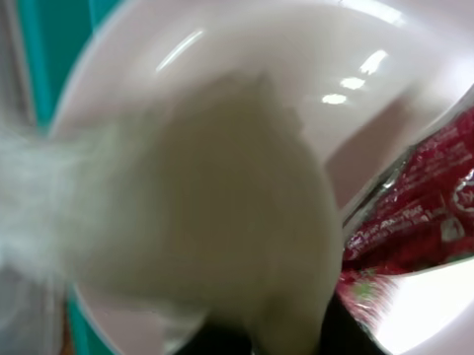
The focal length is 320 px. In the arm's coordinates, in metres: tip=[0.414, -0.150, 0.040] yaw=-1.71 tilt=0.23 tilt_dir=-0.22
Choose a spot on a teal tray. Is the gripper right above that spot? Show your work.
Teal tray: pixel (59, 23)
Going straight down, the gripper lands at: (280, 291)
Offset right in the image ≈ -0.079 m
Offset up in the image ≈ 0.082 m
Image right, in the arm's axes = (cos(yaw), sin(yaw)) = (cos(-1.71), sin(-1.71)) = (-0.139, -0.990)
Image up, in the arm's axes = (-sin(yaw), cos(yaw)) = (0.990, -0.139)
Move = offset right × image right + offset up × image up = -0.079 × (-0.139, -0.990) + 0.082 × (0.990, -0.139) = (0.092, 0.067) m
Target = tip + move = (0.414, -0.150) + (0.092, 0.067) = (0.506, -0.083) m
Length of the move = √(0.092² + 0.067²) = 0.114 m
Lined up (within 0.02 m)? 0.114 ≥ 0.02, so no
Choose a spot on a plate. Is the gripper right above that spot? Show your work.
Plate: pixel (355, 53)
Going straight down, the gripper lands at: (280, 291)
Offset right in the image ≈ 0.027 m
Offset up in the image ≈ 0.072 m
Image right, in the arm's axes = (cos(yaw), sin(yaw)) = (cos(-1.71), sin(-1.71)) = (-0.139, -0.990)
Image up, in the arm's axes = (-sin(yaw), cos(yaw)) = (0.990, -0.139)
Move = offset right × image right + offset up × image up = 0.027 × (-0.139, -0.990) + 0.072 × (0.990, -0.139) = (0.068, -0.037) m
Target = tip + move = (0.414, -0.150) + (0.068, -0.037) = (0.482, -0.187) m
Length of the move = √(0.068² + (-0.037)²) = 0.077 m
Lined up (within 0.02 m)? 0.077 ≥ 0.02, so no
